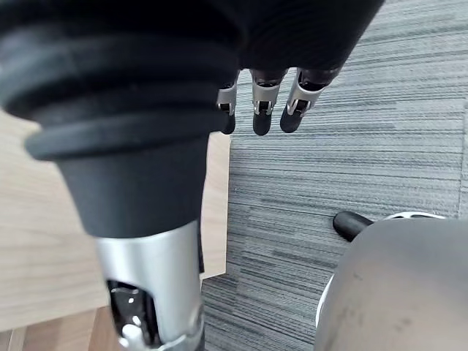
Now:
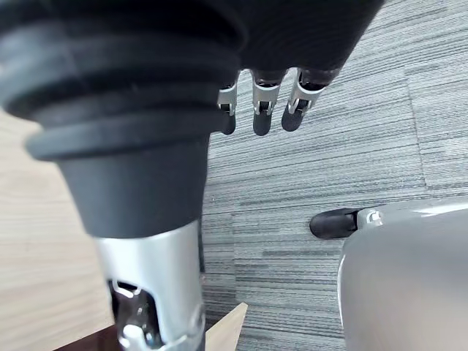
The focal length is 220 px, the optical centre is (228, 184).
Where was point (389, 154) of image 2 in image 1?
[428, 184]
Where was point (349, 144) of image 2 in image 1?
[388, 165]
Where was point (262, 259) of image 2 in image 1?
[270, 258]
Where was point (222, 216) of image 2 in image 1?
[240, 207]
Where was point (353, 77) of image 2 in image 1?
[409, 96]
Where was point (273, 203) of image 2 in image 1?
[293, 206]
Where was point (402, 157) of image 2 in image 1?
[441, 190]
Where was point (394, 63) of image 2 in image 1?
[455, 91]
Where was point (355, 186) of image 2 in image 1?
[383, 208]
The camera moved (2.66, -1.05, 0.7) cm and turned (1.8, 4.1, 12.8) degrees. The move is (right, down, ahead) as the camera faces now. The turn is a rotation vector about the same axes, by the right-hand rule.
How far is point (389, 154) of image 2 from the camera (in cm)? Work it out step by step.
In image 1: (428, 184)
Lens distortion: small
With the camera's turn undone = (428, 184) rotated by (-1.8, -4.1, -12.8) degrees = (397, 151)
Parallax in x = 397 − 389 = 8 px, too small to triangulate
Estimated depth ≈ 53.3 cm
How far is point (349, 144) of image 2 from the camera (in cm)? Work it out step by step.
In image 1: (388, 165)
Lens distortion: small
With the camera's turn undone = (388, 165) rotated by (-1.8, -4.1, -12.8) degrees = (358, 141)
Parallax in x = 358 − 349 = 9 px, too small to triangulate
Estimated depth ≈ 57.4 cm
